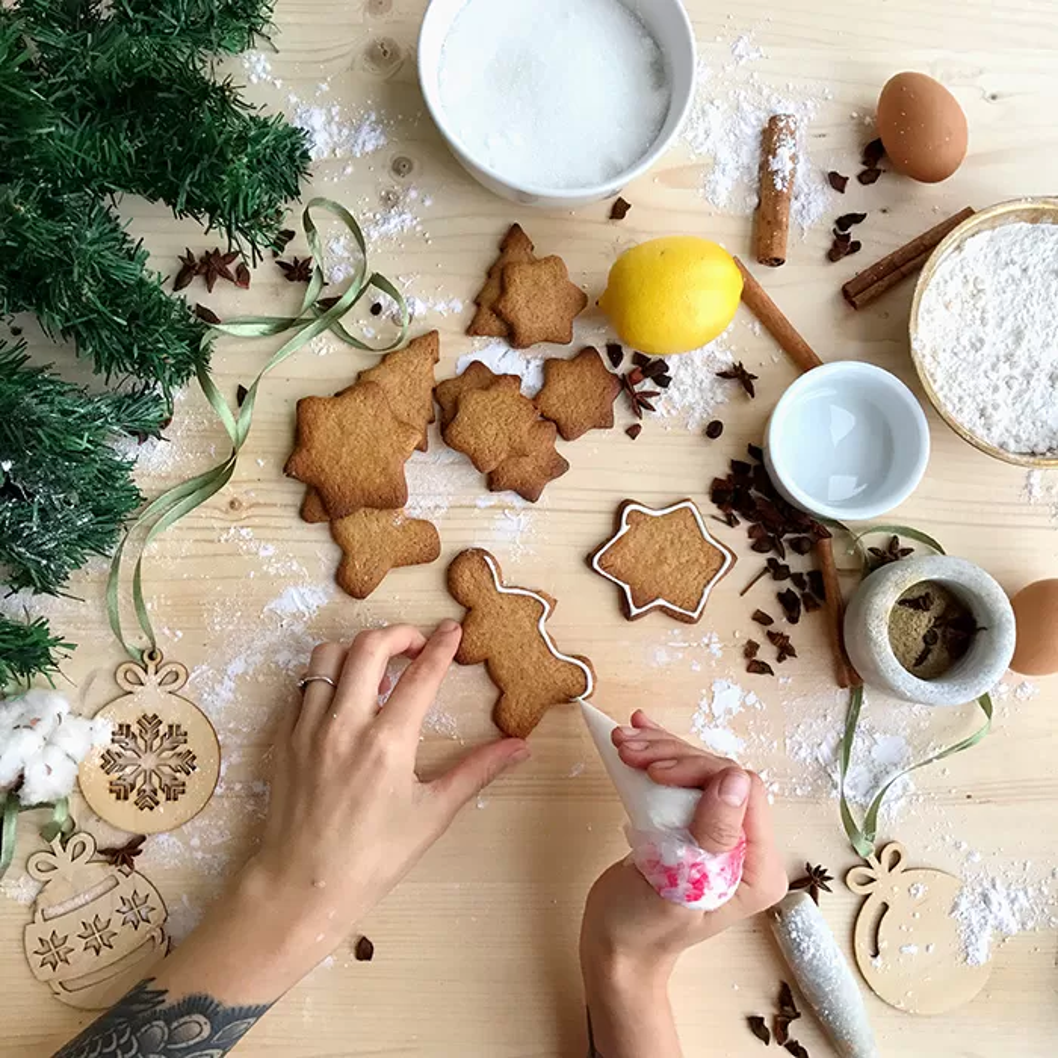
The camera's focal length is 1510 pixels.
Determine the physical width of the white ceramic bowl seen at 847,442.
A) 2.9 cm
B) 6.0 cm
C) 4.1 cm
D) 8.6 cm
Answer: D
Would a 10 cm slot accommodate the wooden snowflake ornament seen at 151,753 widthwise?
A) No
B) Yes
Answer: B
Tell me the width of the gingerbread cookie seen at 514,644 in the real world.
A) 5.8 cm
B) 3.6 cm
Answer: A
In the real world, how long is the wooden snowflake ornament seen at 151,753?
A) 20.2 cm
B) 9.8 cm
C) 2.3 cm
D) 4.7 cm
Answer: B
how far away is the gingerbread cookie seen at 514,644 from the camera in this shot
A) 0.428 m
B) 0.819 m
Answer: B
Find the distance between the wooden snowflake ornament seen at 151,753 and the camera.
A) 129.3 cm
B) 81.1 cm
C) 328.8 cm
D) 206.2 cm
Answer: B
